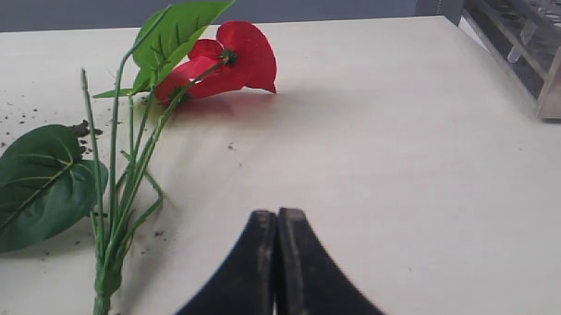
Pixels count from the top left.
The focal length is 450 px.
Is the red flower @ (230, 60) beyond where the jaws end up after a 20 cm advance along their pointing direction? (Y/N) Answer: Y
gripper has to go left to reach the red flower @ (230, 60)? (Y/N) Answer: Y
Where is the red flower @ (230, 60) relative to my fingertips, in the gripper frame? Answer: left by 4.6 cm; down by 3.4 cm; forward by 36.6 cm
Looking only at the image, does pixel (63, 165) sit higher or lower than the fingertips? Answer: higher
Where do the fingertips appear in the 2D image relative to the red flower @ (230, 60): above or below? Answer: below
